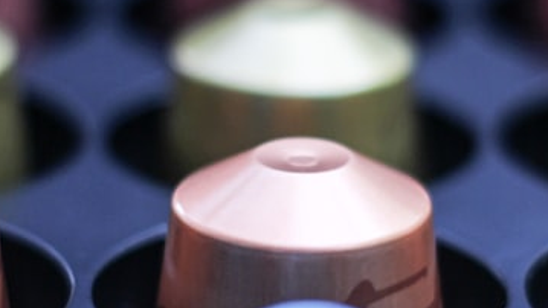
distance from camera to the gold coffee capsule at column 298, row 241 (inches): 10.8
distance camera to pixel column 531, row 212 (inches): 12.4
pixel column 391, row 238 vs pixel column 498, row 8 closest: pixel column 391, row 238
